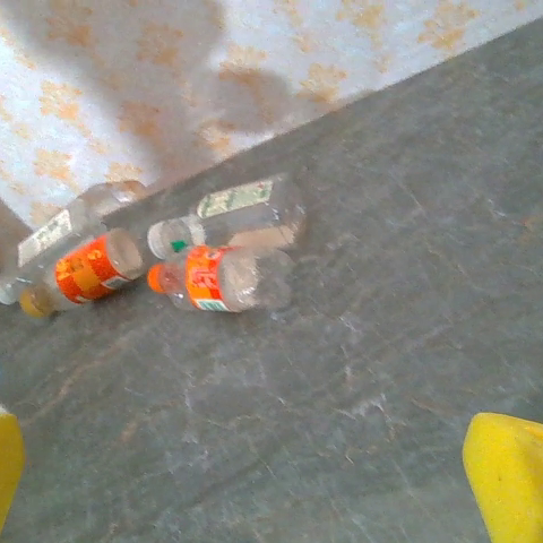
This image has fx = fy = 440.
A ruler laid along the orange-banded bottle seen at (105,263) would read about 160 mm.
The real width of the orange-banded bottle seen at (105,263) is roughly 57 mm.
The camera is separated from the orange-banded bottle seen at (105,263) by 462 mm.
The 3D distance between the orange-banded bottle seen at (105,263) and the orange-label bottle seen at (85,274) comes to 29 mm.
